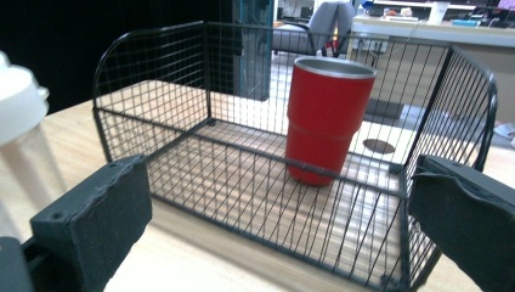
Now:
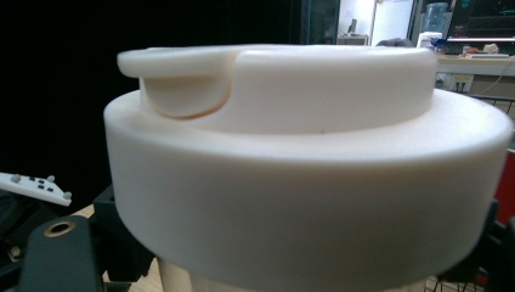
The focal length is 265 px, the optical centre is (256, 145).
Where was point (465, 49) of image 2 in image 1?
[385, 11]
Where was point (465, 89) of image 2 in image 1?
[382, 49]
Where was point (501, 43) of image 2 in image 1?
[415, 7]
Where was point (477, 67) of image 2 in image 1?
[392, 29]
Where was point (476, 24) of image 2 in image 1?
out of view
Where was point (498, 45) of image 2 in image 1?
[412, 9]
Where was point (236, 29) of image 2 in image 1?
out of view
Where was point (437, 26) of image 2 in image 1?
out of view
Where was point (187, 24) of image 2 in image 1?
out of view
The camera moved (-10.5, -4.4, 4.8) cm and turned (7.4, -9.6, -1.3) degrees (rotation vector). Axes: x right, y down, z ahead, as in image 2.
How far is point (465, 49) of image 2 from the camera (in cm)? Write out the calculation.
Same point in image 1: (385, 11)
Lens distortion: small
Corrected for the turn = (385, 11) rotated by (-7.4, 9.6, 1.3) degrees = (439, 44)
Parallax in x = 439 - 465 = -26 px
Pixels from centre = 439 - 256 = 183 px
Depth = (focal length × move right - pixels from centre × move ahead) / parallax = (265 × (-10.5) - 183 × 4.8) / (-26) = (-2782.5 - 878.4) / (-26) = -3660.9 / (-26) = 140.8 cm
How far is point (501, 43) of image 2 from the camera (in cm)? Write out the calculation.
Same point in image 1: (415, 7)
Lens distortion: small
Corrected for the turn = (415, 7) rotated by (-7.4, 9.6, 1.3) degrees = (473, 38)
Parallax in x = 473 - 501 = -28 px
Pixels from centre = 473 - 256 = 217 px
Depth = (focal length × move right - pixels from centre × move ahead) / parallax = (265 × (-10.5) - 217 × 4.8) / (-28) = (-2782.5 - 1041.6) / (-28) = -3824.1 / (-28) = 136.6 cm
